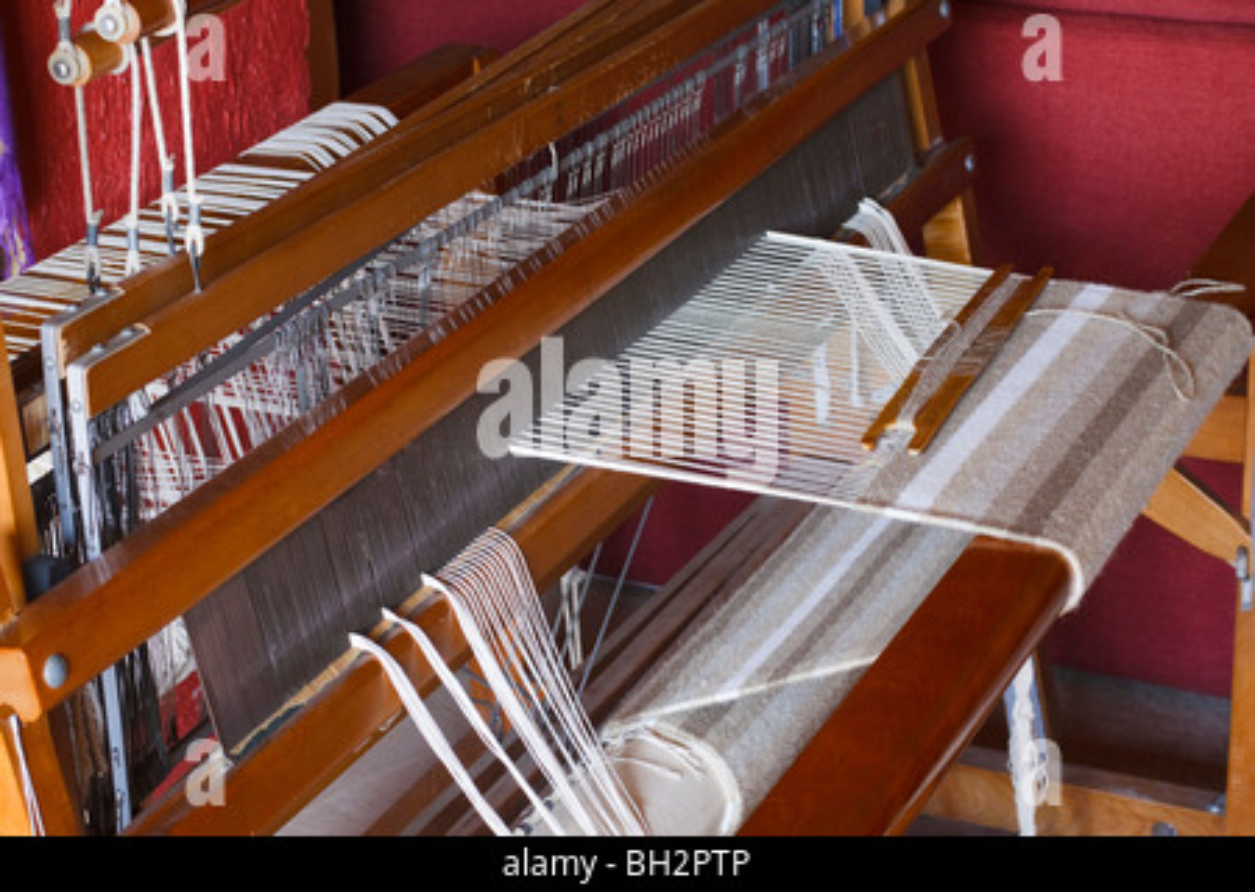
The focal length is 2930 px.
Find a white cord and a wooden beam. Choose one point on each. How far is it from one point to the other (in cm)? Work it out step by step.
White cord: pixel (433, 734), depth ~ 256.1 cm
Wooden beam: pixel (369, 687), depth ~ 253.1 cm
Gap in the image plane ~ 6.9 cm
Depth gap = 256.1 - 253.1 = 3.0 cm
Straight-line distance = sqrt(gap in the image plane**2 + depth gap**2) = sqrt(6.9**2 + 3.0**2) = 7.5 cm
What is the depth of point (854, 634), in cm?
272.9
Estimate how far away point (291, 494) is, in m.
2.445
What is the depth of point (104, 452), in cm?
240.0
